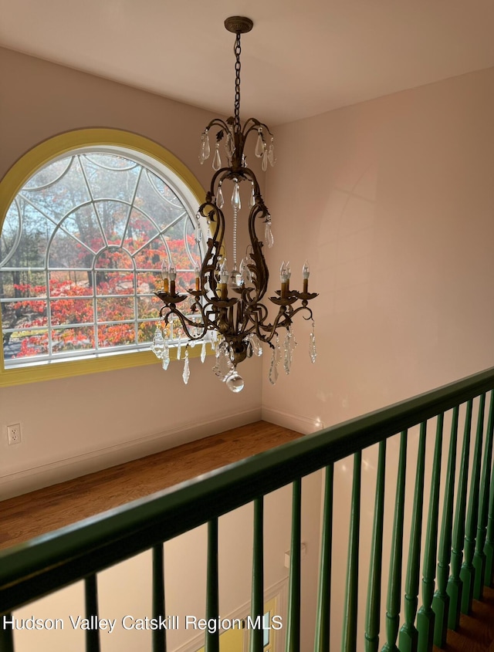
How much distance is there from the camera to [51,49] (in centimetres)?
270

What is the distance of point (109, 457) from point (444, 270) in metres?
2.57

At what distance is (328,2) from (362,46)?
1.67ft

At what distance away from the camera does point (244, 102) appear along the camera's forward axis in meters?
3.49

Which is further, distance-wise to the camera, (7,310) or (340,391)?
(340,391)

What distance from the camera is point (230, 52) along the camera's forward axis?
105 inches

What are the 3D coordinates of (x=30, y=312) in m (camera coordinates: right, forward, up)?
(-1.34, 3.04, 0.08)

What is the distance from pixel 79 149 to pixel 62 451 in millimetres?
1921

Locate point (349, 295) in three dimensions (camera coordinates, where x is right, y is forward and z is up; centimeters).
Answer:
(77, 371, 23)

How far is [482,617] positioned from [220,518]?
5.62 ft

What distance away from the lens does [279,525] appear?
11.0 ft

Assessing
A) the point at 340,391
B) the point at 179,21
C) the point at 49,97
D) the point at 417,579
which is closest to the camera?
the point at 417,579

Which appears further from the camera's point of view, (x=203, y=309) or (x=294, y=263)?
(x=294, y=263)

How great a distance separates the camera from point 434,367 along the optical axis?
10.7 feet

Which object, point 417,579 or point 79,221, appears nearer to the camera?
point 417,579

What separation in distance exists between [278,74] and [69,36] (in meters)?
1.18

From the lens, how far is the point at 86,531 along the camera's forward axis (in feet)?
1.95

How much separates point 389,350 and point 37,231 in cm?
247

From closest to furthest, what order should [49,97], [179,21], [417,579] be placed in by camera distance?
[417,579]
[179,21]
[49,97]

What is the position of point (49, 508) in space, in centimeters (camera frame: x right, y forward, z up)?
(-113, 281, -105)

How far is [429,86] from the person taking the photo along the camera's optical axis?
3.14m

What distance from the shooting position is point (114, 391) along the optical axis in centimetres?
339

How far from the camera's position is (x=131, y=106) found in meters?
3.27
